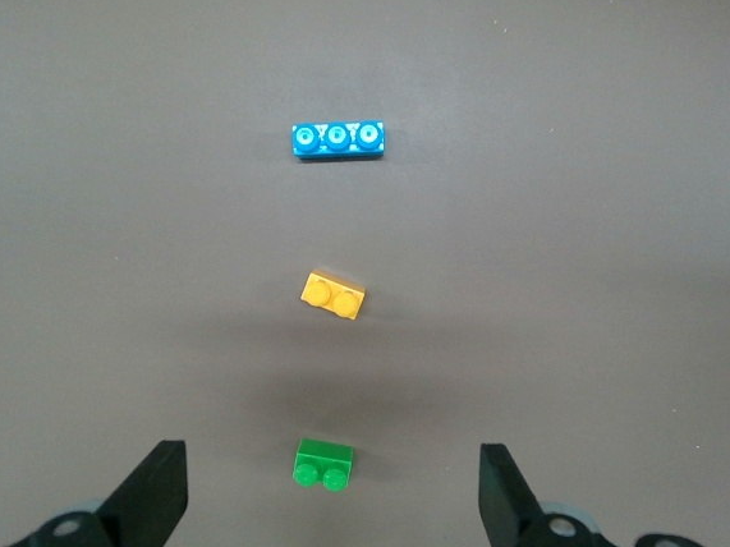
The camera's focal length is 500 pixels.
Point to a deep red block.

I can't answer that: there isn't a deep red block in the photo.

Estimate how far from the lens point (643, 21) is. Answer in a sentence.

I'd say 20.8 inches.

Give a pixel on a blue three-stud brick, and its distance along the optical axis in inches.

(339, 139), 19.6 inches

